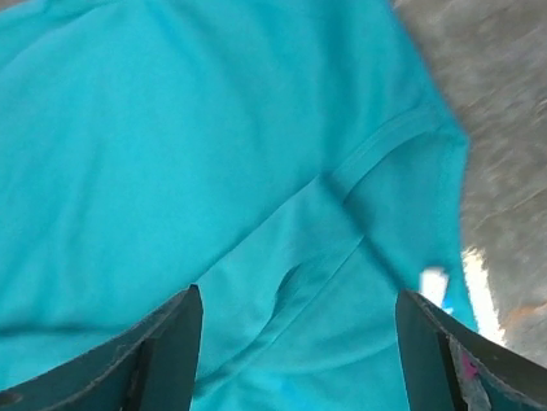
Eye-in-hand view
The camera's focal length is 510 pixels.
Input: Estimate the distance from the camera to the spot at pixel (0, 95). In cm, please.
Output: 33.8 cm
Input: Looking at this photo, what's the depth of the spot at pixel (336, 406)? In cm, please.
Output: 27.4 cm
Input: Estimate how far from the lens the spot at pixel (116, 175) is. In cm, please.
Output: 31.7 cm
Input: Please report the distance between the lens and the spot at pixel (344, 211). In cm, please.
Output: 27.6 cm
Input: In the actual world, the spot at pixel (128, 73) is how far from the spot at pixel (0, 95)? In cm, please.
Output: 9.3 cm
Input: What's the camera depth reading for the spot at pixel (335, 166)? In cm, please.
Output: 27.9 cm
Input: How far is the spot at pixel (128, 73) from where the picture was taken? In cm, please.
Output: 31.3 cm
